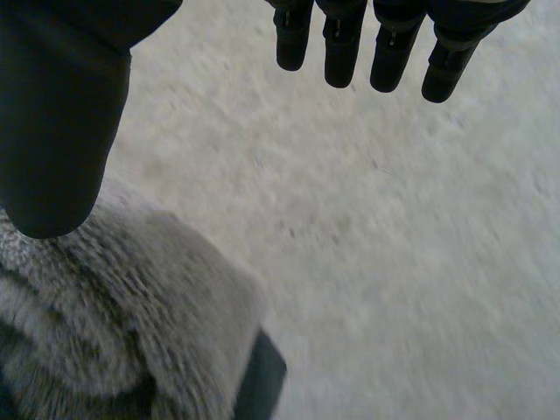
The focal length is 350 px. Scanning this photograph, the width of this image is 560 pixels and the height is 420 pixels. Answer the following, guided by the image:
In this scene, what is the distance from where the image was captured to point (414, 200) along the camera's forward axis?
1.916 ft

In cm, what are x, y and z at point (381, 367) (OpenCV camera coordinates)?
(18.3, 27.9, 59.9)

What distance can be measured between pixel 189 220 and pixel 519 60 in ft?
2.027

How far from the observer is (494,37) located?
0.571 metres

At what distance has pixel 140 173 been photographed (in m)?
0.575

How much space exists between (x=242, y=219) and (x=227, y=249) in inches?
2.28

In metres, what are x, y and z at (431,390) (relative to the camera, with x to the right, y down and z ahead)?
(0.273, 0.324, 0.602)

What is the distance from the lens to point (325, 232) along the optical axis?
585 millimetres

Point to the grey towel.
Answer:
(131, 306)

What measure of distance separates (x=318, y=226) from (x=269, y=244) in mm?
87

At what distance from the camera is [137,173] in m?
0.575

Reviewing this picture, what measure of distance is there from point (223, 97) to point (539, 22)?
54.3 centimetres

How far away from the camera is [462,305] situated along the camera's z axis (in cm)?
59.5

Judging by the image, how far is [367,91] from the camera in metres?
0.573

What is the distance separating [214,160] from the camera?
57.5 centimetres
